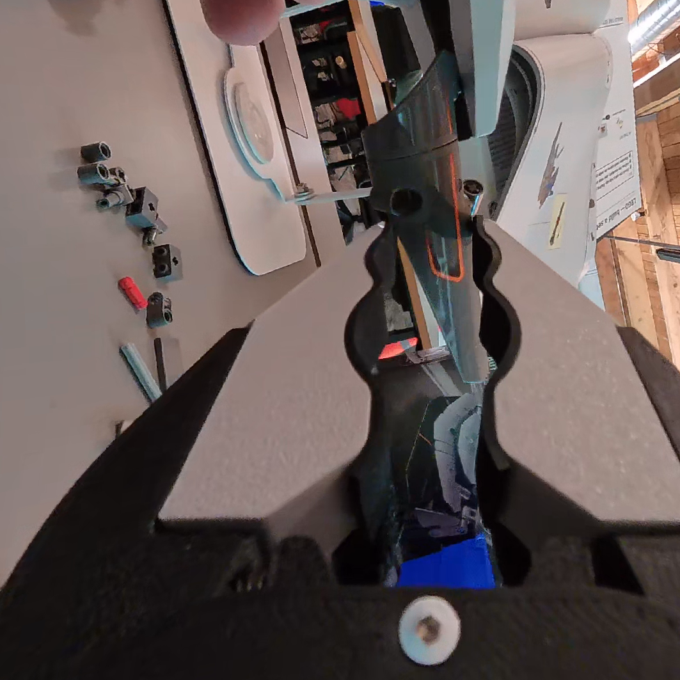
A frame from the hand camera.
Out of the spot at (306, 400) and the spot at (7, 229), which is closer in?
=> spot at (306, 400)
What depth would a depth sensor at the camera report for the spot at (79, 375)? Use centimeters.
=> 20.7
How much is the distance from the spot at (503, 649) to the spot at (222, 517)? Use centimeters.
=> 3.6
The spot at (290, 325) closer than the spot at (237, 513)? (Y/N)
=> N
Need depth of the spot at (222, 517) from the camera. Use centimeters.
=> 7.0
Can you tell how far the spot at (503, 649) is from the camera? Use centimeters.
=> 5.0
